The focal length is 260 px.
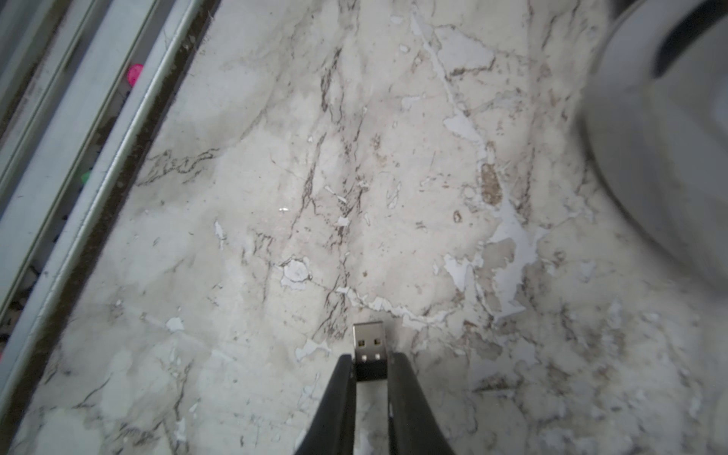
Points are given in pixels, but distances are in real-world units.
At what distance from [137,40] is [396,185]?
0.144m

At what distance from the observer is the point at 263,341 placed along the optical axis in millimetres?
111

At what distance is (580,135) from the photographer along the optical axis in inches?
4.47

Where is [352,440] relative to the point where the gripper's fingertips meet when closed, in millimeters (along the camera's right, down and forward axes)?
(-5, 22, -3)

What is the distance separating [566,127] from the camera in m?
0.114

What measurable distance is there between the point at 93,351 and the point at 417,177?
0.162 m

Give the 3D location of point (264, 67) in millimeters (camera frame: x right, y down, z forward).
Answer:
(-49, -72, 124)

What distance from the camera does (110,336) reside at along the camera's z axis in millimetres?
114

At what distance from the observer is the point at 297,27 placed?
125mm

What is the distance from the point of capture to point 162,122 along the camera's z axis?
0.123 m

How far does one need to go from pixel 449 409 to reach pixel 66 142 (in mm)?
208

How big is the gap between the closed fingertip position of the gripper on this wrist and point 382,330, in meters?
0.015

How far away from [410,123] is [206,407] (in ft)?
0.482

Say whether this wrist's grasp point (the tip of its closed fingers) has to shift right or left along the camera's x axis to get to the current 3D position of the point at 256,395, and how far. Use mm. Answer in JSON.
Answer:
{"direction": "left", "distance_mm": 48}

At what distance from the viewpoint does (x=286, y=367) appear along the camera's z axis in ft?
0.358

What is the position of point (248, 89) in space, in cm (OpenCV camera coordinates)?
(-5.7, -6.2, 12.3)

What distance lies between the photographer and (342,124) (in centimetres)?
11.9

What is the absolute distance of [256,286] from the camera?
0.371 feet

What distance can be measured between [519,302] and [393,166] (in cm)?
7.7

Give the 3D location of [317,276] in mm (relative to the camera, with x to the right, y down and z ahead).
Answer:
(-21, 21, 112)

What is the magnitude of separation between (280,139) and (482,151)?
0.304ft

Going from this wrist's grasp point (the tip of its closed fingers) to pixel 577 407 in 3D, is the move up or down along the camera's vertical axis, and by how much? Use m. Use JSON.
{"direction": "down", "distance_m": 0.018}
